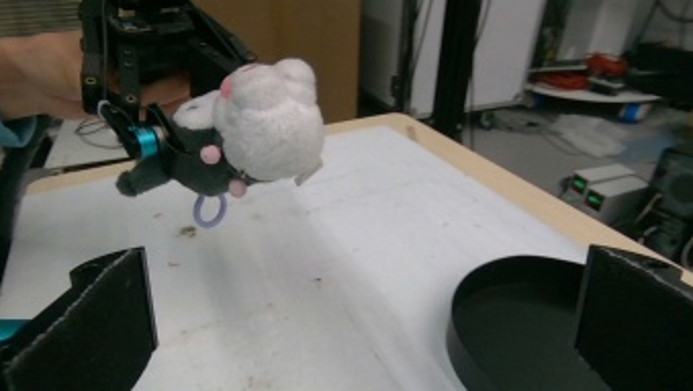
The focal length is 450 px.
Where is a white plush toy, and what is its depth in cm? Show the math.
Location: (262, 111)
Endpoints: (238, 69), (260, 180)
Apparent span = √((260 − 238)² + (180 − 69)²) = 113 px
Real span ≈ 4.9 cm
Distance = focal length × real span / apparent span = 450 × 4.9 / 113 = 19.5 cm
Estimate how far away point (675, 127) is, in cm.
239.8
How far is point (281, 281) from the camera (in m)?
0.389
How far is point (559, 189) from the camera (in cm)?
189.4
